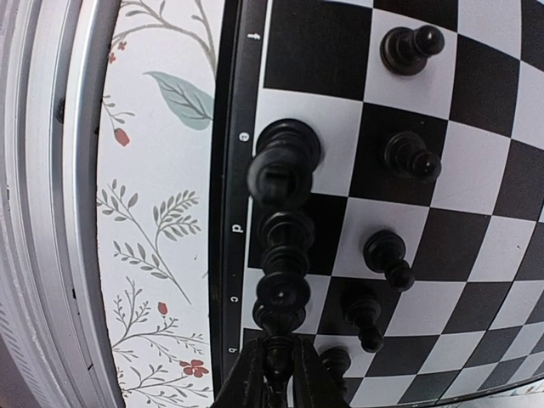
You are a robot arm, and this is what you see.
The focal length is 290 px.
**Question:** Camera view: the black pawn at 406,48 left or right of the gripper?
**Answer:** right

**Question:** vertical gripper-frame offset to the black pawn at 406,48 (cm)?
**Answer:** 10 up

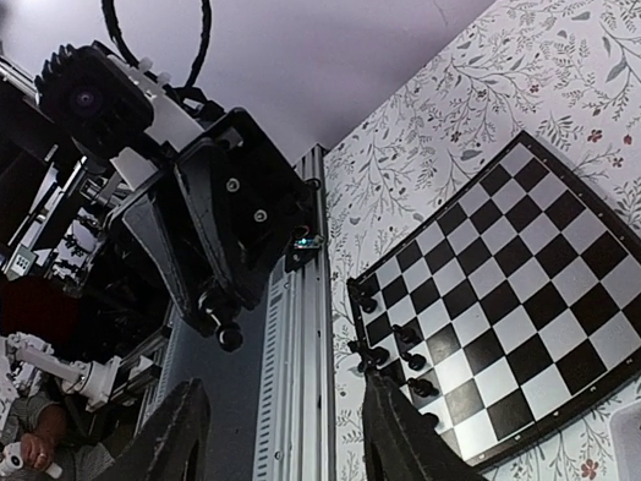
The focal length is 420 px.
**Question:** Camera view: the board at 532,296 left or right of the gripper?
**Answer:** right

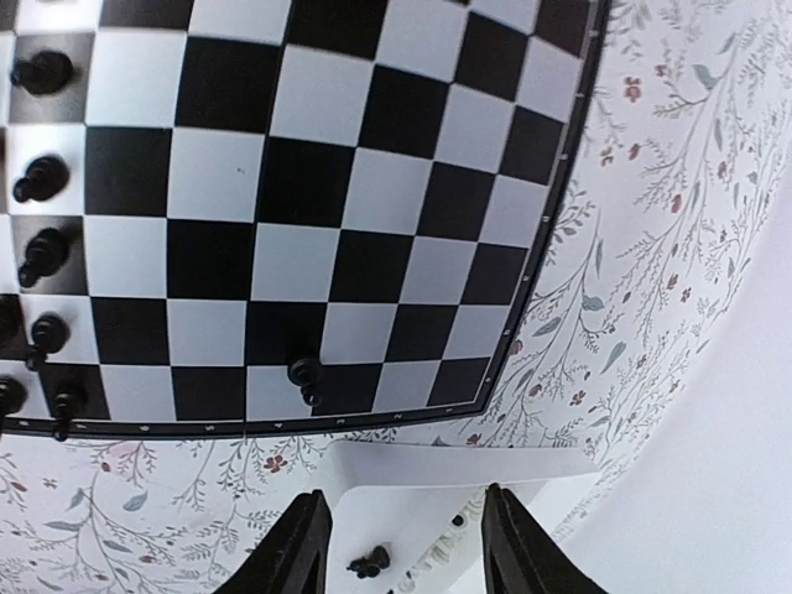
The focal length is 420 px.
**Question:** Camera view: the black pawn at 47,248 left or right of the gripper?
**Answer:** left

